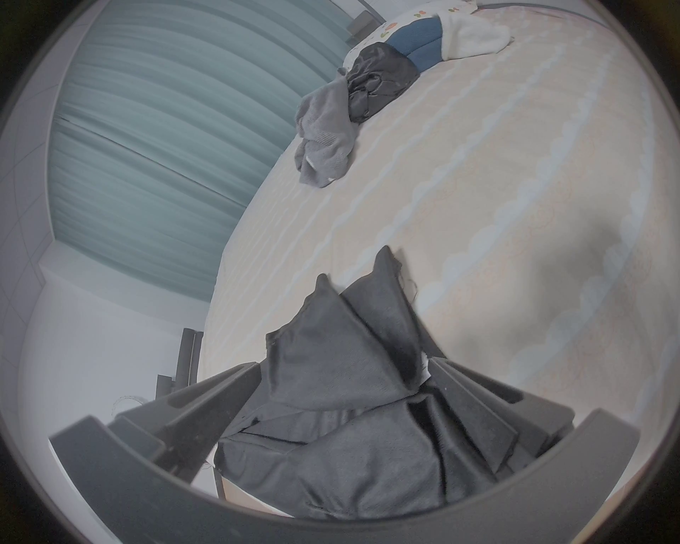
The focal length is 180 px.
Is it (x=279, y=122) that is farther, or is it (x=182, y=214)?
(x=182, y=214)

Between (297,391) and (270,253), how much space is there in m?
0.33

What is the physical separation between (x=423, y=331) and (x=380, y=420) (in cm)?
7.3

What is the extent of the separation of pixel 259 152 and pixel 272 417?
1608mm

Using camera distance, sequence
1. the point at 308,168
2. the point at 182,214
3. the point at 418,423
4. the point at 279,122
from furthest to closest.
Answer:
the point at 182,214
the point at 279,122
the point at 308,168
the point at 418,423

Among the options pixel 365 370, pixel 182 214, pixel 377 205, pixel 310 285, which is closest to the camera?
pixel 365 370

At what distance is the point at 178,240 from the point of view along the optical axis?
4.885 ft

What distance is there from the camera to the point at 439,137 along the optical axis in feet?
0.53

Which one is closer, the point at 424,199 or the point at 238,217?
the point at 424,199

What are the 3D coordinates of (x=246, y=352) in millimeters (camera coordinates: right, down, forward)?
(-203, 174, 353)

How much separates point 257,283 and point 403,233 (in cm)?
37.0

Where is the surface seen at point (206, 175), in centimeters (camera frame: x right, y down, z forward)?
(-109.5, -79.6, 119.4)

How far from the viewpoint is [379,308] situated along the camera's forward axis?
15.0 cm

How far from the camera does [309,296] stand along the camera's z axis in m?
0.23

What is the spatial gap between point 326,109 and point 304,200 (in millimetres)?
185

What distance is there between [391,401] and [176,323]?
8.733ft

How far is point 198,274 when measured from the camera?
185.4 centimetres

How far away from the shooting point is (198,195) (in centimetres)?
128.0

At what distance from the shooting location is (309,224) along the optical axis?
0.31 meters

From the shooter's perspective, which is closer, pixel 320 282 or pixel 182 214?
pixel 320 282

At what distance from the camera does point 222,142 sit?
1066 mm

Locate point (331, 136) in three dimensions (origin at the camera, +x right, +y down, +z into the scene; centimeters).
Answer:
(-1.4, -22.2, 25.9)

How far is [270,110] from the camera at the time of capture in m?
1.01
